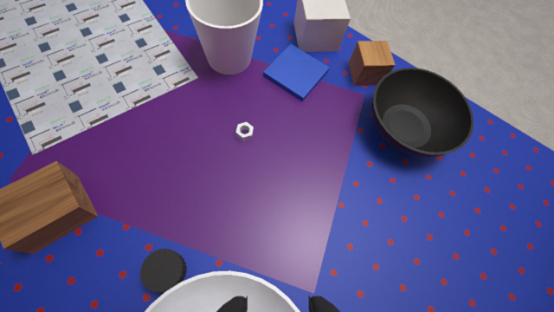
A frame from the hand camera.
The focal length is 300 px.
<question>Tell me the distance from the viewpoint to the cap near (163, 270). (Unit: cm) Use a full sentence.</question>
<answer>From the lens, the cap near (163, 270) is about 28.3 cm away.</answer>
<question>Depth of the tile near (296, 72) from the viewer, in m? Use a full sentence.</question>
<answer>The distance from the camera to the tile near (296, 72) is 0.410 m.</answer>
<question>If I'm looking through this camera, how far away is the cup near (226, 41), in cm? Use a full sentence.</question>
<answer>Measured from the camera, the cup near (226, 41) is 34.2 cm away.</answer>
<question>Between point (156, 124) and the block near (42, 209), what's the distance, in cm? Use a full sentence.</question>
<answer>The distance separating point (156, 124) and the block near (42, 209) is roughly 14.4 cm.</answer>
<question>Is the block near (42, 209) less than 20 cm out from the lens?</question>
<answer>No</answer>
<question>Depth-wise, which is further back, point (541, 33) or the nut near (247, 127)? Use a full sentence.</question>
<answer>As for point (541, 33) and the nut near (247, 127), the farther away is point (541, 33).</answer>
